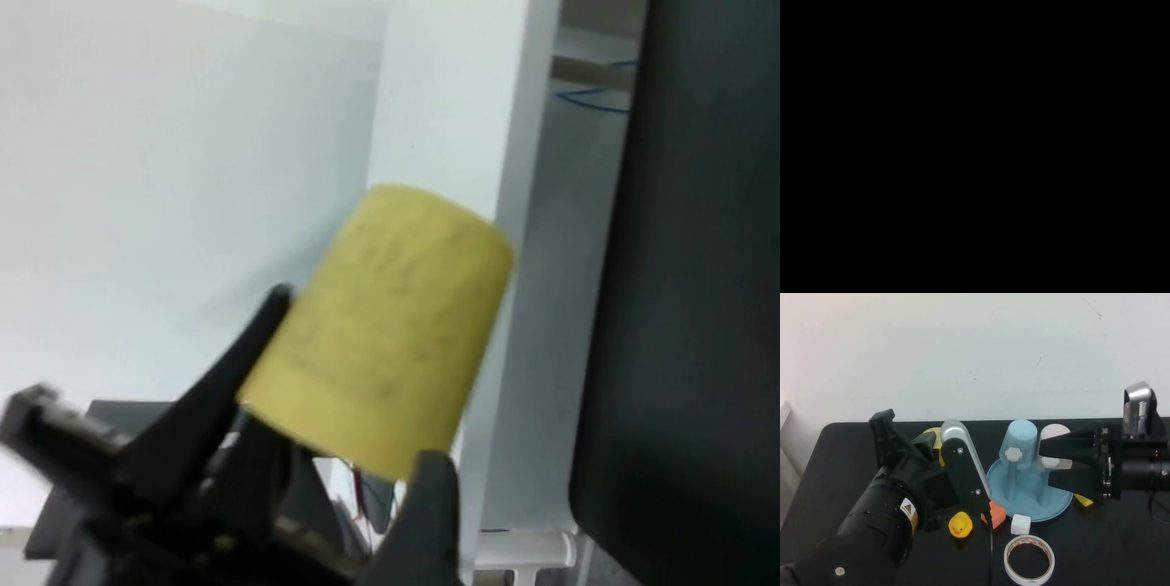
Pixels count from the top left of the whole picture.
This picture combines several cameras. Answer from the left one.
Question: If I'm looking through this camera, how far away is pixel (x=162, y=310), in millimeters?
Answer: 1197 mm.

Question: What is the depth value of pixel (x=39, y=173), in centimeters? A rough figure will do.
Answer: 110 cm.

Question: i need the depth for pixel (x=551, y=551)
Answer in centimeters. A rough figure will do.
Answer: 107 cm.

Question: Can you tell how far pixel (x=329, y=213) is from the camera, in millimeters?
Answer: 1244 mm.

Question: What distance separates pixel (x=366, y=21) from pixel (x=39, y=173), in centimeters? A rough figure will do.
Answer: 54 cm.

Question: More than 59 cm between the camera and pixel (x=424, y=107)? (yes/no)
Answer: Yes.

